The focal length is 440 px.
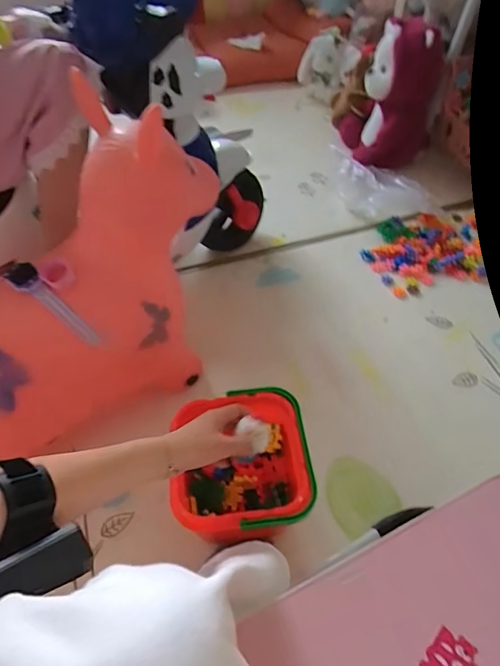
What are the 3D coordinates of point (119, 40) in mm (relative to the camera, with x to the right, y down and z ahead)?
(-198, -447, 668)

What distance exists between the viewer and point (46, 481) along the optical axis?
336mm

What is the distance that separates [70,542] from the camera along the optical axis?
12.72 inches

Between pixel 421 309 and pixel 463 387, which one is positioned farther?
pixel 421 309

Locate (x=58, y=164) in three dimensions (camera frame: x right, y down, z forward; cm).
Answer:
(-31.8, -28.0, 72.8)

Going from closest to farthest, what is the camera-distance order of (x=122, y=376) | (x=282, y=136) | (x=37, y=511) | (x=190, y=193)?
(x=37, y=511), (x=190, y=193), (x=122, y=376), (x=282, y=136)

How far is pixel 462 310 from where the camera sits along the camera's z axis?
36.41 inches

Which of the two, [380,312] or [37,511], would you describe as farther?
[380,312]

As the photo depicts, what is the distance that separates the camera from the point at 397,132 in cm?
111.4

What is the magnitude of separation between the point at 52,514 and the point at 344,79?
145.3cm

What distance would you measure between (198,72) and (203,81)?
20 mm

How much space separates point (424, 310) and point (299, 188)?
0.516 metres

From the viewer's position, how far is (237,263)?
3.353 ft

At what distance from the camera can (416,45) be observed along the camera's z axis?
1004 millimetres

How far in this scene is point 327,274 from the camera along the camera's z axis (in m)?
0.991

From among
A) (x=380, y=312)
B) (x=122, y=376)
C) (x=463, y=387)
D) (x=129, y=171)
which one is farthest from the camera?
(x=380, y=312)

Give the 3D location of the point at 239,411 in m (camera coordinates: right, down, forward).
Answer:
(-0.013, 0.094, 0.522)

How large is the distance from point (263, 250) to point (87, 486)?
0.783m

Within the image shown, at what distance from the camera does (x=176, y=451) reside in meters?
0.431

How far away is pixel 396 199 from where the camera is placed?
1068 mm

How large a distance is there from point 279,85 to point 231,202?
0.826 meters

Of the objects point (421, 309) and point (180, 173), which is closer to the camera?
point (180, 173)

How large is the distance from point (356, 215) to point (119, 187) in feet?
2.187
